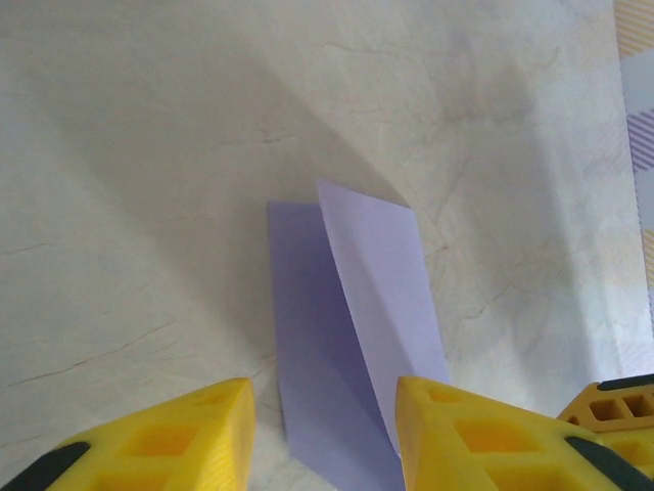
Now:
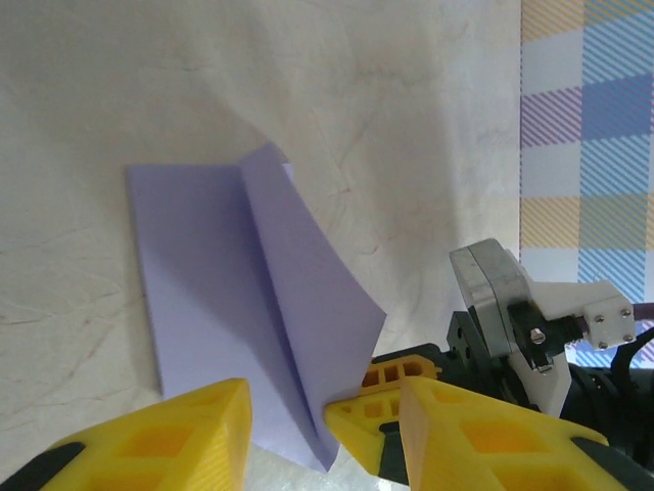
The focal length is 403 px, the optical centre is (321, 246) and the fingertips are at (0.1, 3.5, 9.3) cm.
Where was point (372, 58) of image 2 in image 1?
[460, 102]
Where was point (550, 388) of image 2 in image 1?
out of view
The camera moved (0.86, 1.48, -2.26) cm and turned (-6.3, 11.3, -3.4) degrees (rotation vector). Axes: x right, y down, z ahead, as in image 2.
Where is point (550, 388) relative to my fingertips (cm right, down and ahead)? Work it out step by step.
Same point in image 1: out of view, so can't triangulate
Depth by eye ≈ 17.9 cm
Right of the camera ≈ 10.3 cm
Down from the camera ≈ 6.4 cm
From the fingertips = (right, down, depth) - fingertips = (10.3, 6.4, 17.9) - (0.1, 3.5, 9.3) = (10.2, 2.9, 8.6) cm
If I closed now, would that point be between the fingertips? no
